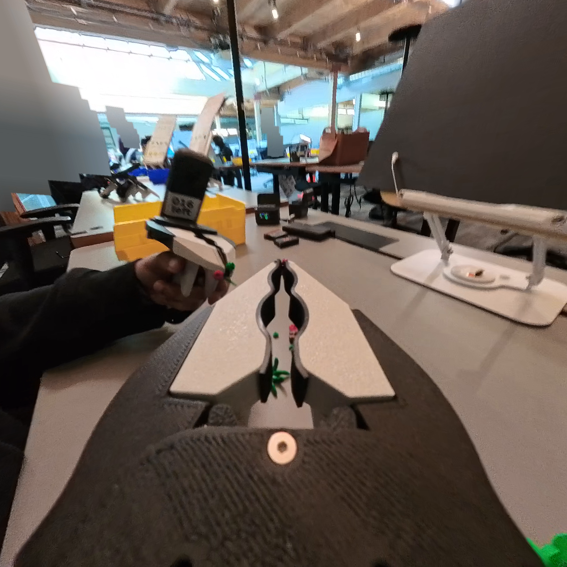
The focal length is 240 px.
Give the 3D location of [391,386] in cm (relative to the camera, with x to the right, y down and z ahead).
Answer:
(3.0, 2.9, 6.6)

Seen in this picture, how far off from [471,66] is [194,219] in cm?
44.2

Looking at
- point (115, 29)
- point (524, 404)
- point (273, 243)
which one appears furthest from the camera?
point (115, 29)

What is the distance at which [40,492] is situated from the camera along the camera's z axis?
0.584 feet

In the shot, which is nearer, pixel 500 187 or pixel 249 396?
pixel 249 396

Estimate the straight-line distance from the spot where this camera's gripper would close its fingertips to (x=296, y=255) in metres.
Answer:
0.395

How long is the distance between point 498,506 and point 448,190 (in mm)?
396

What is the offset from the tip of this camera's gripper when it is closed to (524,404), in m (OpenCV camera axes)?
(0.222, 0.126, 0.066)

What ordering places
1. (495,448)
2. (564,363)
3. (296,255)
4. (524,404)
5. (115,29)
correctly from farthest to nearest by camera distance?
(115,29) > (296,255) > (564,363) > (524,404) > (495,448)

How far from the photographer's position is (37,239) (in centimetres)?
144.7

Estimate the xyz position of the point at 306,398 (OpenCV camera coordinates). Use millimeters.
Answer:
(7, 36, 75)

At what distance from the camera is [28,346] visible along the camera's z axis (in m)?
0.266

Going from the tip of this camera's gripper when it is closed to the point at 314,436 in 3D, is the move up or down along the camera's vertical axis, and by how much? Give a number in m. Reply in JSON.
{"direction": "down", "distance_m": 0.048}

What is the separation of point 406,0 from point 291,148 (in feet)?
11.815

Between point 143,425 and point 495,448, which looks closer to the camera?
point 143,425

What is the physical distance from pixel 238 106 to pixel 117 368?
174.1 cm

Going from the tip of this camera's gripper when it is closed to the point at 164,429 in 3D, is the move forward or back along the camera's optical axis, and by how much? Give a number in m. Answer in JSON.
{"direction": "back", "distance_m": 0.096}

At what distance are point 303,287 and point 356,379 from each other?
4.8cm

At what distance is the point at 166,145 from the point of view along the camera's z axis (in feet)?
7.090

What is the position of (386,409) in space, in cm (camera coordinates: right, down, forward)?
(2.6, 3.2, 6.1)

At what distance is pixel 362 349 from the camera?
0.077 metres

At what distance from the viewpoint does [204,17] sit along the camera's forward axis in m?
4.982

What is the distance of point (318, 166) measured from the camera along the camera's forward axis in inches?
91.70

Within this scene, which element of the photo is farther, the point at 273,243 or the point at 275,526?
the point at 273,243

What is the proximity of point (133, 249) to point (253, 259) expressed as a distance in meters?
0.243

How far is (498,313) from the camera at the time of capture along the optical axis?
1.076 feet

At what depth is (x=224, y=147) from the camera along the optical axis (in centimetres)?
461.1
